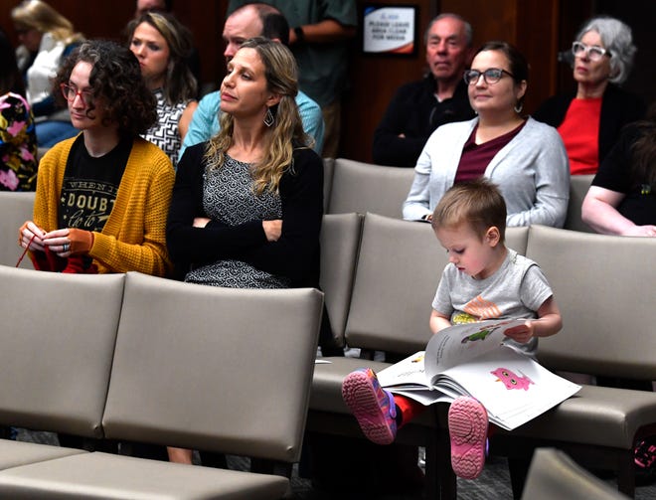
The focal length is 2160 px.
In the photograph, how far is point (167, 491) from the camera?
450 cm

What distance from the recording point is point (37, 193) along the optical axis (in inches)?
274

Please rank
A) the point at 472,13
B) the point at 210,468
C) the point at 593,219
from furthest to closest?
the point at 472,13 > the point at 593,219 > the point at 210,468

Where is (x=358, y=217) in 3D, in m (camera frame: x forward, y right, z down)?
(7.00, 0.10, -0.11)

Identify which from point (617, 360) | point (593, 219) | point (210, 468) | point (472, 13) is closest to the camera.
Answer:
point (210, 468)

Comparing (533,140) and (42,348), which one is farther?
(533,140)

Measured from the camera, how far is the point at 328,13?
37.8 ft

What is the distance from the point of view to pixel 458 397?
17.9ft

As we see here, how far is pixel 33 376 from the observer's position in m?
5.49

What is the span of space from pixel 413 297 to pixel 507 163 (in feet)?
3.03

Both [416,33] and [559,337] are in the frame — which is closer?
[559,337]

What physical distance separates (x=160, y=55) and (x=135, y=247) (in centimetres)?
226

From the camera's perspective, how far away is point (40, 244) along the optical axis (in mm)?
6669

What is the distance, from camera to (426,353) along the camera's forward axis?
5.66 m

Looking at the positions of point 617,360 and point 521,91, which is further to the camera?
point 521,91

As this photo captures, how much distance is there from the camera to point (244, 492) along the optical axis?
4.64m

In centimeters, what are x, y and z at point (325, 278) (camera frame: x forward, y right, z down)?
(699, -1, 9)

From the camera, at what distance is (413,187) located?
7.88 metres

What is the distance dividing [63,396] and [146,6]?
253 inches

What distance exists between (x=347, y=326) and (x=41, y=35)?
687 cm

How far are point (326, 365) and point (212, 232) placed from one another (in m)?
0.57

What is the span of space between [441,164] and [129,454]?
8.57ft

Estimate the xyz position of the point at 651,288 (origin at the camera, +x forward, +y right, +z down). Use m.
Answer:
(6.24, 0.94, 0.11)
